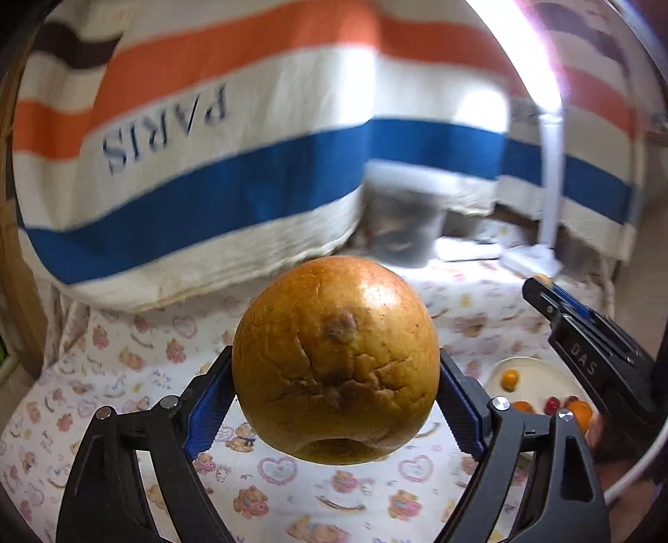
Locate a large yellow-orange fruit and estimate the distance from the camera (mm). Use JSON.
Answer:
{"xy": [334, 359], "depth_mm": 70}

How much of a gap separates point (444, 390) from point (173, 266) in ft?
0.74

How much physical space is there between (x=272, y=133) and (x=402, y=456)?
316mm

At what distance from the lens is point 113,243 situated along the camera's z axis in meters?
0.18

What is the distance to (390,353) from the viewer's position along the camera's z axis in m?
0.07

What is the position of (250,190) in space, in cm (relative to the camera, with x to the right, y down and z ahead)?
(-6.8, -6.6, 19.6)

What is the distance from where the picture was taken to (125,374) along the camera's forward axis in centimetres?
24.7

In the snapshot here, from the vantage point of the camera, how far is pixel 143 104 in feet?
0.45

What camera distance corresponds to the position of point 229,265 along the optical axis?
20.9 cm

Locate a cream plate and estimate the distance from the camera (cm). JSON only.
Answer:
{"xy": [540, 376], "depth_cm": 27.8}

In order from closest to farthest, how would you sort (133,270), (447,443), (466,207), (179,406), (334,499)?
(179,406), (334,499), (133,270), (447,443), (466,207)

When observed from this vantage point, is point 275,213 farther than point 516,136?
No

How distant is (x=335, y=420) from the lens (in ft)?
0.23

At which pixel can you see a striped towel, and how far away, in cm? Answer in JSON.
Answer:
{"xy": [250, 166], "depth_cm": 18.8}

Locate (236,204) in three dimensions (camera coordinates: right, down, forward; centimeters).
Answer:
(-8.0, -5.5, 19.7)

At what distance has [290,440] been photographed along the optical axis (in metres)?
0.08

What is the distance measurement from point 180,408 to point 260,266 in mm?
162

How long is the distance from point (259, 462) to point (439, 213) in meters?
0.31

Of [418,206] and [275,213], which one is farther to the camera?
[418,206]

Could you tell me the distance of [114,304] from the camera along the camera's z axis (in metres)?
0.18
